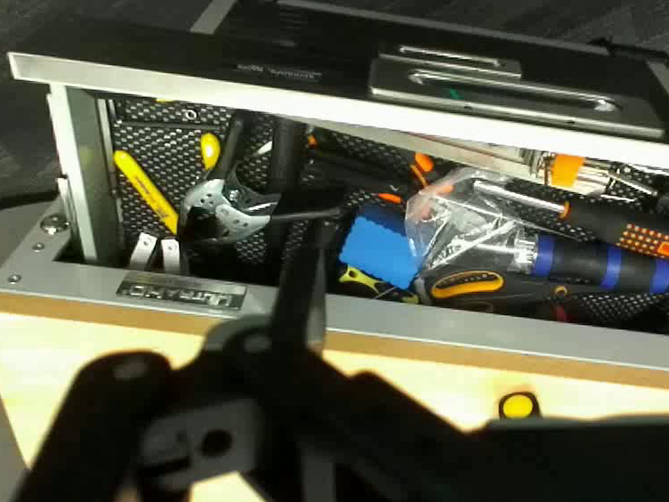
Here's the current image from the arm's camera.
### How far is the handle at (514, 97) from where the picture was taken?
45.5 centimetres.

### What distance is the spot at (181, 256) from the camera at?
57.3 centimetres.

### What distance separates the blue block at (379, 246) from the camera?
55.0 centimetres.

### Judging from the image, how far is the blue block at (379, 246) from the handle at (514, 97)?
16.9 centimetres.

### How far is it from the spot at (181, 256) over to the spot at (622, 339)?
38.2 centimetres.

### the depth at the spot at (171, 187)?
55.8 centimetres.

